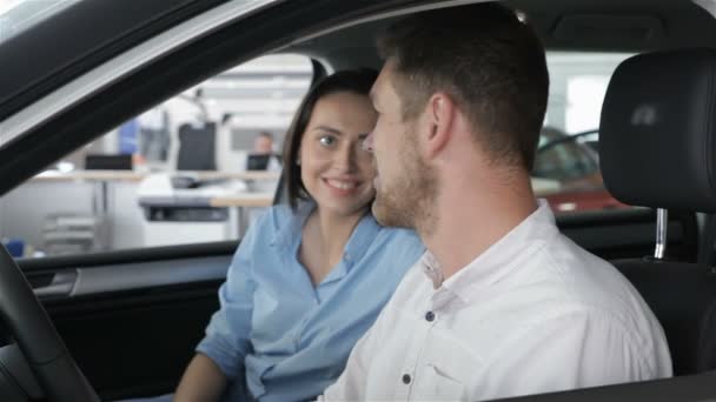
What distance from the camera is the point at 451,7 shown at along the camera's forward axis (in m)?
1.34

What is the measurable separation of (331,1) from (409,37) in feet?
1.38

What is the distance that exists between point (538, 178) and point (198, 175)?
338 cm

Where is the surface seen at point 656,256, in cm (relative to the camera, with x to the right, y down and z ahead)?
(65, 12, 180)

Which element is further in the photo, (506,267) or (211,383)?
(211,383)

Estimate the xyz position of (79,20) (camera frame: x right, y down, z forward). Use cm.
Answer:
(-30, -19, 88)

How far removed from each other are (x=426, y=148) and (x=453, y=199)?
0.09 meters

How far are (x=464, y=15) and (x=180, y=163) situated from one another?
301 inches

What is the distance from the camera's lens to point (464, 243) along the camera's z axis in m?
1.36

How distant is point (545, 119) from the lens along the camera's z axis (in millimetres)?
1492

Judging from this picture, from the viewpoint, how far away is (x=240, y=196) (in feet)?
20.6

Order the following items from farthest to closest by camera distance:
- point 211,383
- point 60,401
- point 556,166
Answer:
point 556,166
point 211,383
point 60,401

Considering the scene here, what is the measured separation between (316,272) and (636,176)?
0.81 metres

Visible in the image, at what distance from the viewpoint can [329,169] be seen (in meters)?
1.98

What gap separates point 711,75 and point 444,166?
517 millimetres

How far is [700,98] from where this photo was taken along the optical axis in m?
1.45

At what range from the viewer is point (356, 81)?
6.73ft

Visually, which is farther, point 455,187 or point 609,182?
point 609,182

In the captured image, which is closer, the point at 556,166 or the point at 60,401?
the point at 60,401

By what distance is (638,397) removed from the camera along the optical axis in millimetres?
1034

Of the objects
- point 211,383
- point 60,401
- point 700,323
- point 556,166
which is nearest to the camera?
point 60,401

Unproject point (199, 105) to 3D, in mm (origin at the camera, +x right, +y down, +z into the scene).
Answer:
(-1559, -945, 8148)

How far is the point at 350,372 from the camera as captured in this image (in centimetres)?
164
